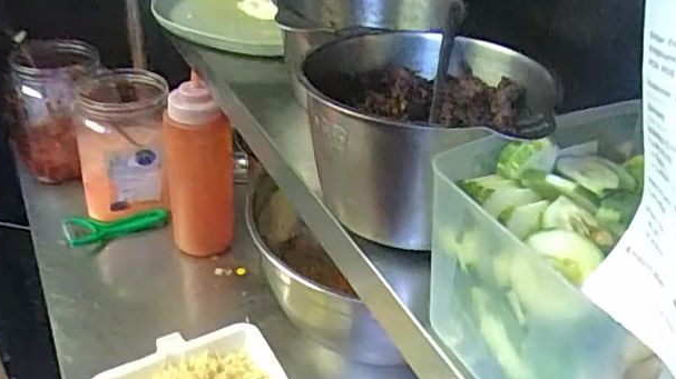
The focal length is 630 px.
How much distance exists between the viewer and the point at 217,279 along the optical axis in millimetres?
805

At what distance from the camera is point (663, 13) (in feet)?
0.597

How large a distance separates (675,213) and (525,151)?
0.446 ft

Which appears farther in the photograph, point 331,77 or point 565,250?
point 331,77

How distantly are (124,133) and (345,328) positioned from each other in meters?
0.409

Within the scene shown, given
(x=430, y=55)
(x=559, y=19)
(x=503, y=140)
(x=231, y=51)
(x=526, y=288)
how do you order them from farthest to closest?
(x=559, y=19)
(x=231, y=51)
(x=430, y=55)
(x=503, y=140)
(x=526, y=288)

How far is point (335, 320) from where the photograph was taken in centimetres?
61.8

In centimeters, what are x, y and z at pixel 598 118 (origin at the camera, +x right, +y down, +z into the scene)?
(15.9, -4.3, 37.3)

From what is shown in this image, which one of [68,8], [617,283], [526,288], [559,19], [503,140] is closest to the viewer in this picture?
[617,283]

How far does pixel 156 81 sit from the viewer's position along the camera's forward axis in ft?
2.771

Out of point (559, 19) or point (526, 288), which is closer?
point (526, 288)

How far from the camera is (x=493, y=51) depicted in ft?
1.519

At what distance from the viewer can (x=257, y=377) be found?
26.07 inches

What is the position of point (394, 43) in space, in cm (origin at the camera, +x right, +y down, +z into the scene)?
(4.3, -11.0, 46.7)

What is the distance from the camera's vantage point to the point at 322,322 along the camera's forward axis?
63.5cm

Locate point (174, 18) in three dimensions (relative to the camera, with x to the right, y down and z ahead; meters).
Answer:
(-0.172, -0.182, 0.672)

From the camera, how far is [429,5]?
1.866ft

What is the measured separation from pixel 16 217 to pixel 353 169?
0.856m

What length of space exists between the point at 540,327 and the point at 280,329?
0.512m

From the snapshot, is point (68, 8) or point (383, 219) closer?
point (383, 219)

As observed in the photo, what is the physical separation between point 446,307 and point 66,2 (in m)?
0.886

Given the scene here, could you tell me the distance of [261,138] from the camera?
1.776 feet

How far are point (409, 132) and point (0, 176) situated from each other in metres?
0.870
